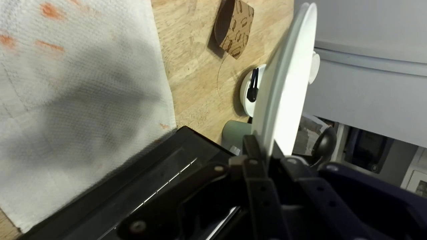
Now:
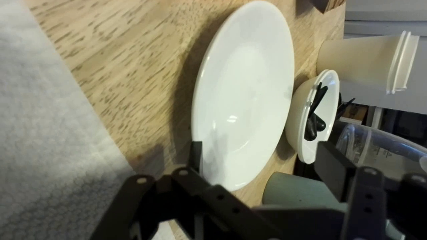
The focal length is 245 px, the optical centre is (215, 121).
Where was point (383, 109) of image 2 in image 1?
[346, 125]
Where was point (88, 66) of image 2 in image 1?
[160, 33]
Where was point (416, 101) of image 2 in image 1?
[370, 121]
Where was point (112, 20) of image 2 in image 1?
[170, 21]
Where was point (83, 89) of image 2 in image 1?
[158, 40]
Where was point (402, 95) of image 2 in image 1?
[360, 115]
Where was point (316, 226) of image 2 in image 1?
on the gripper
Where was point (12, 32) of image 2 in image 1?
[147, 20]
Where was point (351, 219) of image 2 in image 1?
on the gripper
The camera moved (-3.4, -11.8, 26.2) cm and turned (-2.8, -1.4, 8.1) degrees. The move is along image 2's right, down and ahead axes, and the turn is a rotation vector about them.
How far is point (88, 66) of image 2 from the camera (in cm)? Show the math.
In image 1: (160, 33)
Lens distortion: small
Without the rotation = (160, 33) rotated by (2.8, 1.4, -8.1) degrees = (152, 28)
Disparity in x = 152 - 88 = 64 px
Pixels from centre = 152 - 215 = -63 px
Depth = (focal length * move right - pixels from centre * move ahead) / disparity = (245 * (-3.4) - (-63) * 26.2) / 64 = (-833 - (-1650.6)) / 64 = 817.6 / 64 = 12.8 cm
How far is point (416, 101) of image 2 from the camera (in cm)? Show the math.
In image 1: (370, 121)
Lens distortion: small
Without the rotation = (370, 121) rotated by (2.8, 1.4, -8.1) degrees = (377, 86)
Disparity in x = 377 - 416 = -39 px
Pixels from centre = 377 - 215 = 162 px
Depth = (focal length * move right - pixels from centre * move ahead) / disparity = (245 * (-3.4) - 162 * 26.2) / (-39) = (-833 - 4244.4) / (-39) = -5077.4 / (-39) = 130.2 cm
